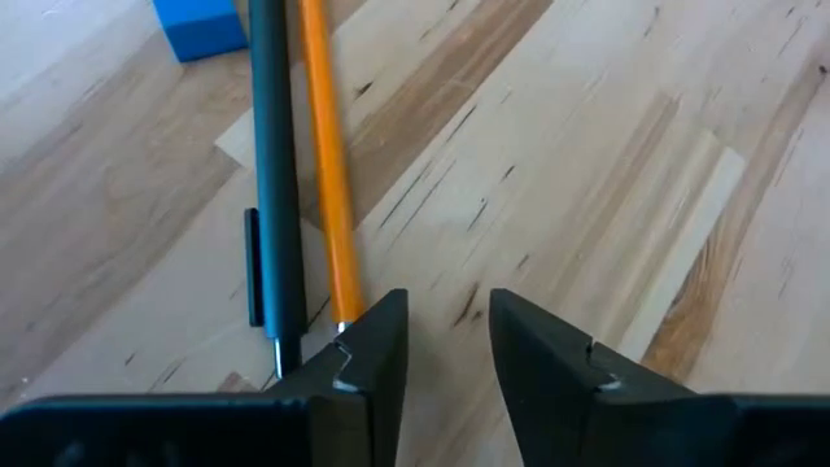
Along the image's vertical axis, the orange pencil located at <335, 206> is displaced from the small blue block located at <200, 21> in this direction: down.
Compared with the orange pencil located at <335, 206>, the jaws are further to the right in the image.
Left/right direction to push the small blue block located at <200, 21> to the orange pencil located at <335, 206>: right.
